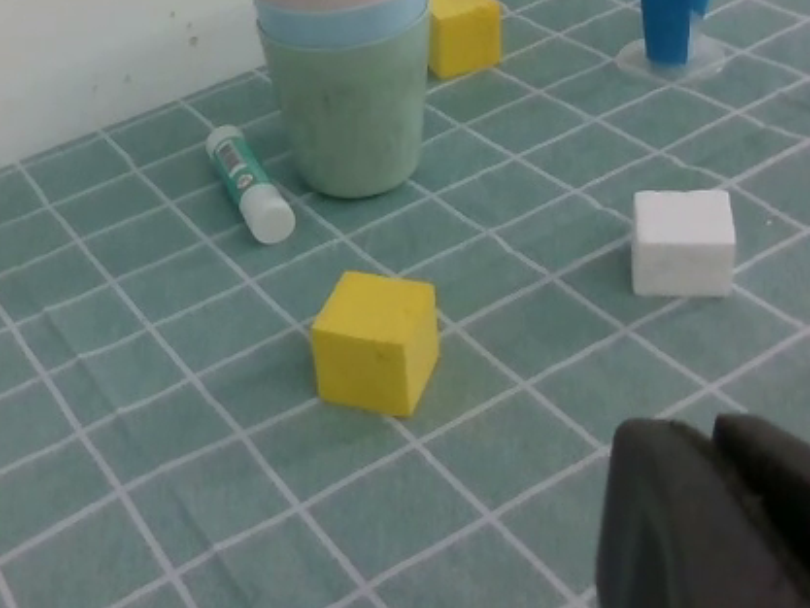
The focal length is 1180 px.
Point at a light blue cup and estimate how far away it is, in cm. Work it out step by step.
Location: (362, 26)
Edge pixels: (258, 21), (423, 10)
Size in pixels = √((423 − 258)² + (21 − 10)²) = 165 px
True size ≈ 7.0 cm
Depth = focal length × true size ÷ size in pixels = 1180 × 7.0 ÷ 165 = 50.1 cm
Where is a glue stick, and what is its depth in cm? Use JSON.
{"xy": [267, 212], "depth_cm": 51.8}
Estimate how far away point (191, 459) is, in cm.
42.0
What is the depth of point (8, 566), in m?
0.393
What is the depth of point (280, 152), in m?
0.591
